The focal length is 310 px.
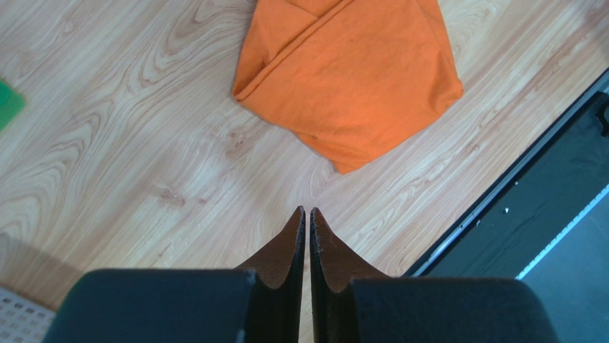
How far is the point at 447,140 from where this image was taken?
0.368m

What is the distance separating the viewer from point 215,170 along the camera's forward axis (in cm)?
32.2

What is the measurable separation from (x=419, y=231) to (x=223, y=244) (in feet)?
0.794

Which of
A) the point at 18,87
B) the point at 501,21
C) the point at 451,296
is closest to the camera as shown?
the point at 451,296

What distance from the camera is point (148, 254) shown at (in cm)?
33.1

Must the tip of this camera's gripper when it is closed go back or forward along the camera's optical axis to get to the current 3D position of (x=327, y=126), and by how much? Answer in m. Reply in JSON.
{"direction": "forward", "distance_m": 0.172}

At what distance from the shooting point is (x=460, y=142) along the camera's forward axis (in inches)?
14.64

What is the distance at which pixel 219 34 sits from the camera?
290 mm

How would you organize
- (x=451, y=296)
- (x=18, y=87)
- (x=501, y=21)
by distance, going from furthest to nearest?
(x=501, y=21) > (x=18, y=87) > (x=451, y=296)

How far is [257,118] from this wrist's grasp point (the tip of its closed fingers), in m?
0.192

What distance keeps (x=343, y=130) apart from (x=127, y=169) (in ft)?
0.728

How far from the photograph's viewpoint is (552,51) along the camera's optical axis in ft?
1.197

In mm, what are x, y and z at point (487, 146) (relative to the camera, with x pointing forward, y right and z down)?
(381, 222, -36)

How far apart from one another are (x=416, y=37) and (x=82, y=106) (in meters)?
0.334

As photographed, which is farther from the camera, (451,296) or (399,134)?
(399,134)

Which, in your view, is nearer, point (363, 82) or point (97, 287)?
point (97, 287)

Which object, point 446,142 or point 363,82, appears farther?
point 446,142

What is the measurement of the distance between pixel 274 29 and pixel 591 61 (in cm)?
39.2

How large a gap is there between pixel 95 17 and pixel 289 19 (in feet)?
0.561

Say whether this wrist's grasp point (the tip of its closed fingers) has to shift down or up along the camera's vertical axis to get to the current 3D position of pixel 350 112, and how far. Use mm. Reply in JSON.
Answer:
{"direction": "up", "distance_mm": 84}

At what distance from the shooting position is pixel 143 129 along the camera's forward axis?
0.298 m

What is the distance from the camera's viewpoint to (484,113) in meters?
0.368

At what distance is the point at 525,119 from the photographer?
0.382 metres

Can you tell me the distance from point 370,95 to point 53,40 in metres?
0.294

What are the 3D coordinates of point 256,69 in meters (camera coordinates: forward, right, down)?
(0.299, -0.051, -0.102)

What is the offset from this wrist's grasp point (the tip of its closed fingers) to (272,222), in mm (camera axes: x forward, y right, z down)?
(201, -40, 35)

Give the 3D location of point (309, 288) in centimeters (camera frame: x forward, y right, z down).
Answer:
(9.2, 0.0, 3.4)
